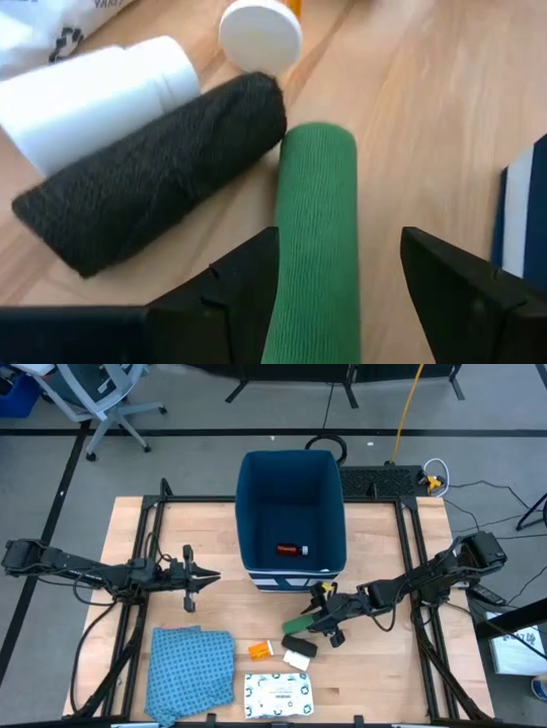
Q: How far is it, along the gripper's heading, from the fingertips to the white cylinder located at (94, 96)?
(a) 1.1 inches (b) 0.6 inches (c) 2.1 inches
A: a
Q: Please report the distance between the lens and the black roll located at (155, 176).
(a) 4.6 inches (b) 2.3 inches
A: a
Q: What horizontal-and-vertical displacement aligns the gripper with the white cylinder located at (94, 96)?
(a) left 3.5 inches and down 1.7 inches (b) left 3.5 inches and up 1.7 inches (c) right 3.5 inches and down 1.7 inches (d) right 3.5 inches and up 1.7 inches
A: b
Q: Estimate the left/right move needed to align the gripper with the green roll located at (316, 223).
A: left 0.3 inches
